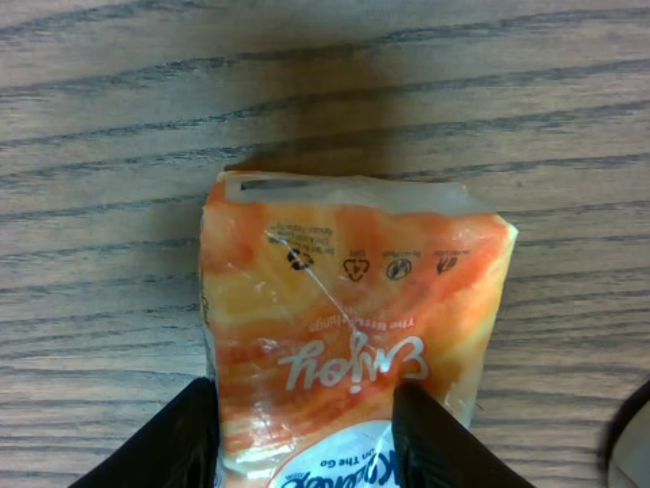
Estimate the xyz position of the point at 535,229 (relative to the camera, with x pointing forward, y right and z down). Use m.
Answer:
(0.099, 0.047, -0.003)

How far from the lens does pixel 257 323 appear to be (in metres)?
0.076

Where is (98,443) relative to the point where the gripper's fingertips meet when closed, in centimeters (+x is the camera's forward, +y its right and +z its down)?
(2.0, -5.7, 1.9)

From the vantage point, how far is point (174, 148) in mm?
88

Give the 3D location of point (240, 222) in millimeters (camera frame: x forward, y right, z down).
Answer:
(73, -14, -4)

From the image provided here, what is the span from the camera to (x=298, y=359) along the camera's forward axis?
79 millimetres

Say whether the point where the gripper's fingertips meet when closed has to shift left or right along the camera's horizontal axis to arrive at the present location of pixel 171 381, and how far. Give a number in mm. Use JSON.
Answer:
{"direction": "left", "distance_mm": 35}

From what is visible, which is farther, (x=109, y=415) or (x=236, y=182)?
(x=109, y=415)

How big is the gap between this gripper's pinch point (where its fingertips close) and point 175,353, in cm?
3.6

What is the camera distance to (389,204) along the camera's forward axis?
0.080 meters

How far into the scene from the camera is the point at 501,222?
0.081m

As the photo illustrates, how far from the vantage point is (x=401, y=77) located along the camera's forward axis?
86mm

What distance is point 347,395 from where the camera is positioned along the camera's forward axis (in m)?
0.082

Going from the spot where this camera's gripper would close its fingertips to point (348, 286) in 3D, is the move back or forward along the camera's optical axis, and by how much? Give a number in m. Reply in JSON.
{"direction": "back", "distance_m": 0.018}

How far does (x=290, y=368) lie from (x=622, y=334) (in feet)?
0.282

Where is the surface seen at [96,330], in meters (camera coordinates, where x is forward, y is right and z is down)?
(0.102, -0.054, 0.020)

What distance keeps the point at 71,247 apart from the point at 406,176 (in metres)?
0.075

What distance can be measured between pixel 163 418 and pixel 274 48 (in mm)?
69

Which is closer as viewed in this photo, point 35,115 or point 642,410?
point 35,115

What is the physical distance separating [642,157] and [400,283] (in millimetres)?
62

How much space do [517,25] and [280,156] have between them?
0.170ft

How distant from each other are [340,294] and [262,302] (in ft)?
0.045

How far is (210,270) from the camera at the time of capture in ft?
0.246

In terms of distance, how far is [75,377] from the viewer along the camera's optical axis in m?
0.107
